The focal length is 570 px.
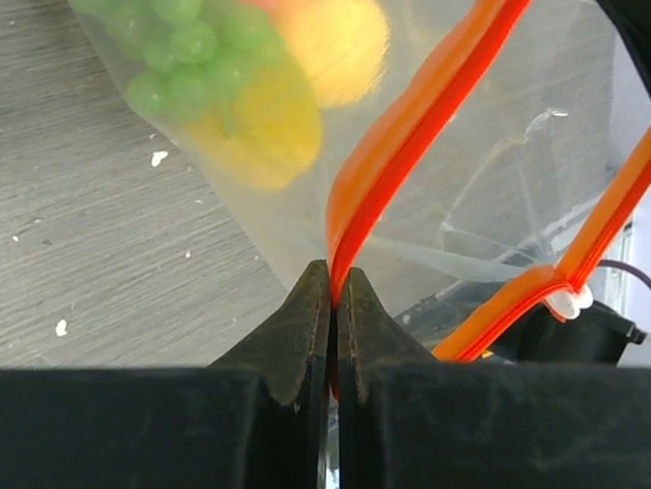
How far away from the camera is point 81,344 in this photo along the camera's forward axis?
0.33 metres

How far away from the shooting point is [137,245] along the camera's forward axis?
1.076 ft

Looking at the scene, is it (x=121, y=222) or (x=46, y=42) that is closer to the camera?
(x=46, y=42)

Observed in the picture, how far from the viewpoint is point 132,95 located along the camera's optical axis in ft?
0.94

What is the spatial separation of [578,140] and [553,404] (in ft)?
2.07

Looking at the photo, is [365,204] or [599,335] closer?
[365,204]

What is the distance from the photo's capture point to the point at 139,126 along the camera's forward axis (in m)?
0.31

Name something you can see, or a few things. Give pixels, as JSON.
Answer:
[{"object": "red-orange zipper", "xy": [420, 147]}]

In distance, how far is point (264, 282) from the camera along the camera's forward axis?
393mm

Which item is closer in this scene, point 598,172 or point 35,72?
point 35,72

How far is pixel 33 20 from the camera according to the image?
0.26 m

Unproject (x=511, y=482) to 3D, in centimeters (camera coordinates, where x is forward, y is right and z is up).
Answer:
(3.2, 1.0, -1.3)

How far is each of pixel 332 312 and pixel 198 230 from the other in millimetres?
251

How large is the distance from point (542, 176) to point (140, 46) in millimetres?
432

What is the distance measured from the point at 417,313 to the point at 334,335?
41.1 cm

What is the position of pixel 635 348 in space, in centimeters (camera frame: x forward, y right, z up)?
(42.7, 23.6, -7.9)

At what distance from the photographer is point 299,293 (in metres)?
0.12

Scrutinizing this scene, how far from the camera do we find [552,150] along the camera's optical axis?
568 mm
